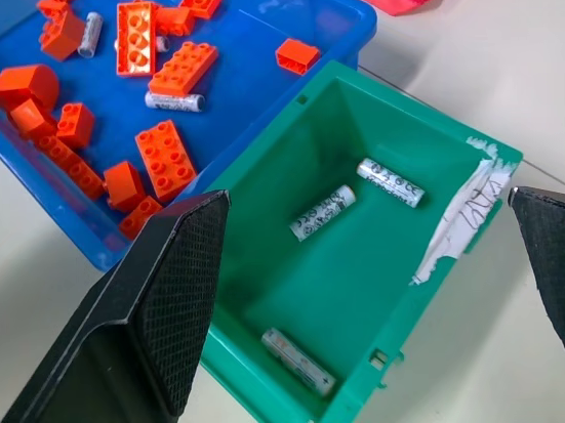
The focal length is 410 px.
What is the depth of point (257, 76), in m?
0.328
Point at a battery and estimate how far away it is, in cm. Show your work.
Pixel: (369, 169)
Opposite edges: (360, 164), (420, 200)
Span in the image = sqrt((420 - 360)^2 + (200 - 164)^2) = 70 px
Physical span: about 4.4 cm
Distance from the camera = focal length * physical span / span in the image = 410 * 4.4 / 70 = 25.8 cm
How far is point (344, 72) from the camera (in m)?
0.236
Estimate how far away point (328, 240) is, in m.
0.258
